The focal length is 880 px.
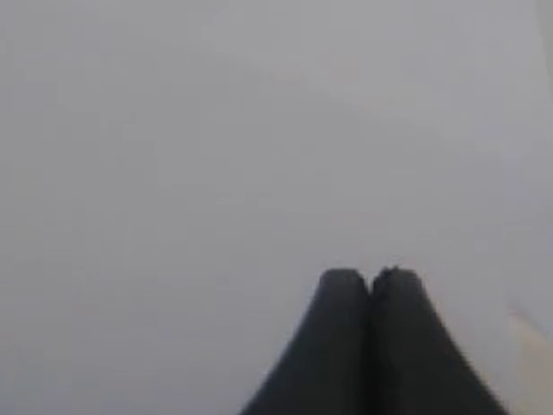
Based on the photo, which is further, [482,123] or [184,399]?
[482,123]

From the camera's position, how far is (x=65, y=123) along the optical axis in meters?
0.186

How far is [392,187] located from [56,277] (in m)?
0.072

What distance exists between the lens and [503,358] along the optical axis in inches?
7.48

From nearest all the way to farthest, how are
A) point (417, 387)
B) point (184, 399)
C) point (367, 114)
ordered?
1. point (417, 387)
2. point (184, 399)
3. point (367, 114)

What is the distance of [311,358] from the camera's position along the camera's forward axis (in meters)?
0.093

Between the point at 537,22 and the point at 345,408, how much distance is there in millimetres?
157

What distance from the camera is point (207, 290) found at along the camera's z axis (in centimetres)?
18.2

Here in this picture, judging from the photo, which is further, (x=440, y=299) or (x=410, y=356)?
(x=440, y=299)

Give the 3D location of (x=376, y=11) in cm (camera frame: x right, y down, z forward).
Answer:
(2.4, -4.7, 20.8)

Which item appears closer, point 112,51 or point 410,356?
point 410,356

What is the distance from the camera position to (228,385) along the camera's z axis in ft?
0.584

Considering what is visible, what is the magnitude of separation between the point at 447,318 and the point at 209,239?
2.10 inches

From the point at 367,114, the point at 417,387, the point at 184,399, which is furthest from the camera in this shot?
the point at 367,114

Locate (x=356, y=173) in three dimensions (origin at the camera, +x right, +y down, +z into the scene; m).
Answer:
(0.018, -0.007, 0.195)

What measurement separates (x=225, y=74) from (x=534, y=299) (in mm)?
84

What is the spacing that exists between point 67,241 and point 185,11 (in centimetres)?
5.7

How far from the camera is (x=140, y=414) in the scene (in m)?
0.174

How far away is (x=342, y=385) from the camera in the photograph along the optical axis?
3.49 inches

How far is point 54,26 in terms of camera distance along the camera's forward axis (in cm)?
19.1

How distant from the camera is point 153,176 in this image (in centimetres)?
18.6

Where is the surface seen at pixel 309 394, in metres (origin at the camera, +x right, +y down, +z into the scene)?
(0.003, 0.018, 0.087)

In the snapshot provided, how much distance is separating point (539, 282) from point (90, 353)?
0.096 m
